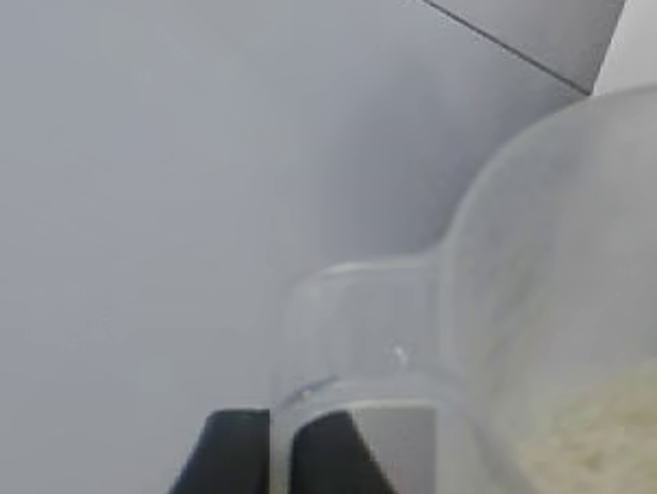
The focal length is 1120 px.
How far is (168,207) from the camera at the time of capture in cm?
49.8

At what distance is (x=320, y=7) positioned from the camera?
514 mm

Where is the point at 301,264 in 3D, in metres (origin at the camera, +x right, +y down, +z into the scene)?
(-0.013, 0.008, 0.527)

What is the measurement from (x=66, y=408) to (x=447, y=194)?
0.681ft

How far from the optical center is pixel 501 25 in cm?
55.6

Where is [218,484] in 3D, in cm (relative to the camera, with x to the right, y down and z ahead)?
(-1.0, 2.1, 10.0)

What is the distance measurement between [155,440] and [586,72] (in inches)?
11.21

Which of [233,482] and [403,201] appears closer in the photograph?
[233,482]

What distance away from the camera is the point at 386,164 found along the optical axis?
1.766ft

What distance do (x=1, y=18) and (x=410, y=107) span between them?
19.4cm

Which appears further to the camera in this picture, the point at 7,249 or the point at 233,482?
the point at 7,249

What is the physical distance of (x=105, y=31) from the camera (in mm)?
475

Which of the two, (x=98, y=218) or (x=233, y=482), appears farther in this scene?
(x=98, y=218)

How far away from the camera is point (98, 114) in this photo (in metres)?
0.480

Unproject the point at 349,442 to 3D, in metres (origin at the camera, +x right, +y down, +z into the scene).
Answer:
(0.002, 0.019, 0.110)

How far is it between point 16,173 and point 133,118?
0.055 meters

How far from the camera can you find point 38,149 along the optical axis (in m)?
0.474

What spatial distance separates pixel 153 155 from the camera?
0.492m

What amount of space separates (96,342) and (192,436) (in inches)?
2.48

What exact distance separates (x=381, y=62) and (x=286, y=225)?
90mm

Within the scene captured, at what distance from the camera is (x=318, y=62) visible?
0.517 metres
